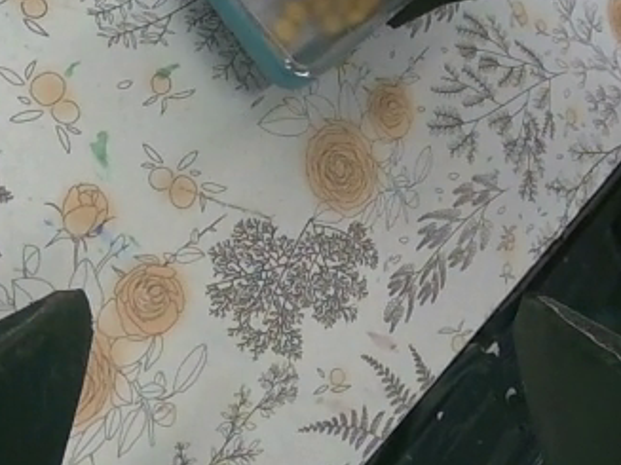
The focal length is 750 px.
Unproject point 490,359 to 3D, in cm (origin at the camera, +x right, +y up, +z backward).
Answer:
(9.0, -6.3, -37.3)

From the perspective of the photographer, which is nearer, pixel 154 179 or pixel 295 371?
pixel 154 179

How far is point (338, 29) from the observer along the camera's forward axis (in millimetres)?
305

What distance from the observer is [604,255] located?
1.422ft

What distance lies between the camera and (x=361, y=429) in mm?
320

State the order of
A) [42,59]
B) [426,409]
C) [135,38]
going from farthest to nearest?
[426,409]
[135,38]
[42,59]

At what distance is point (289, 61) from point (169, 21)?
0.049 m

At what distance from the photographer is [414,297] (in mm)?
345

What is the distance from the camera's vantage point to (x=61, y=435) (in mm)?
135

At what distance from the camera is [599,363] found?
108mm

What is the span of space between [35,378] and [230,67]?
0.660ft

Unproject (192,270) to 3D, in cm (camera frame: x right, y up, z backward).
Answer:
(-4.5, -1.4, -28.3)

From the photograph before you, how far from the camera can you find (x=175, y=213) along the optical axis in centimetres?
28.1

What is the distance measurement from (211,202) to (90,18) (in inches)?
3.19

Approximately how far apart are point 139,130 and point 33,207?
49 millimetres

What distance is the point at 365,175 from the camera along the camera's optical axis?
13.20 inches

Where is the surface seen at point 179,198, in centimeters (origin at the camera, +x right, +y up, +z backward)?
(-5.0, 1.3, -28.2)

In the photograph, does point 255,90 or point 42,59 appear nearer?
point 42,59

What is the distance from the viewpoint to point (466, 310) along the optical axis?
1.190ft

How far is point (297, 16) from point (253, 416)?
159 millimetres

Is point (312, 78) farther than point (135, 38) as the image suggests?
Yes

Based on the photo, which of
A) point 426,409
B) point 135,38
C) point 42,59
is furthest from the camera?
point 426,409

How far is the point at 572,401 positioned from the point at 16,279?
189 mm
